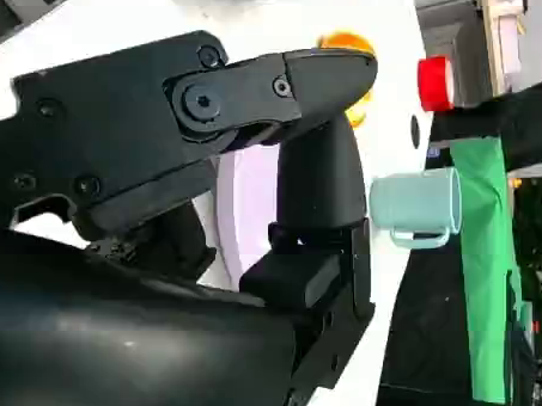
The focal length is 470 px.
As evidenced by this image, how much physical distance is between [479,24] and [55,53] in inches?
78.01

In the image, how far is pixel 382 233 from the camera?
0.596 meters

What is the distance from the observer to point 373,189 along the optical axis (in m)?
0.569

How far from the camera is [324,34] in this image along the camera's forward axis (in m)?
0.466

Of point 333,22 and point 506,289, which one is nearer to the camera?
point 333,22

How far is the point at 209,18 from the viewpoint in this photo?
0.306 metres

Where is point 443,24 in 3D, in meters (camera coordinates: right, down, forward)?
(0.713, -0.742, 1.917)

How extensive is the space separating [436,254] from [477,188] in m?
0.215

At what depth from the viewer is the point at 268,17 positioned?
0.370 metres

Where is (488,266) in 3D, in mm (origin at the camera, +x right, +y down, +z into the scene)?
(467, 137, 973)

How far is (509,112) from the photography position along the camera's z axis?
4.439ft

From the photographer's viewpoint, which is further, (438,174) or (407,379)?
(407,379)

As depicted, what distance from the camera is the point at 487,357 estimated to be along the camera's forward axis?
2.737 ft

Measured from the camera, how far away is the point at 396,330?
0.936 m

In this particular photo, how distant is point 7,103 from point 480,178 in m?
1.103

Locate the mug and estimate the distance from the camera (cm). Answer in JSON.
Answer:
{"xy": [415, 204], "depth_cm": 53.5}

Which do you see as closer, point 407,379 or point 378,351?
point 378,351

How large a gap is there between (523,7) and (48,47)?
1966 millimetres
